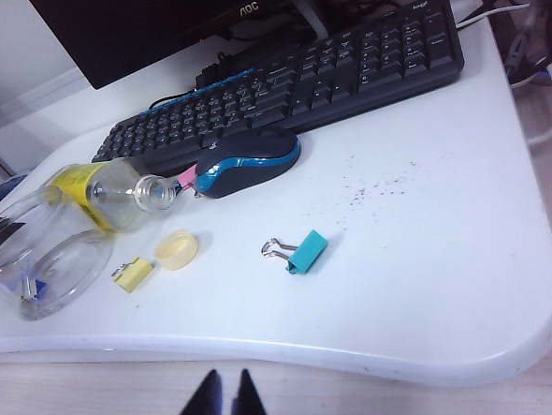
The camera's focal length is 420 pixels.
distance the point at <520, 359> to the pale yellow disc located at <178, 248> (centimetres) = 23
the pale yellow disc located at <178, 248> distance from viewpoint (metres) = 0.32
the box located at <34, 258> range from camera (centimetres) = 33
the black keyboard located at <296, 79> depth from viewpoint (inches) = 17
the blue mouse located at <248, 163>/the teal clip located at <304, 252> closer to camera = teal clip
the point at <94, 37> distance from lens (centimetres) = 54
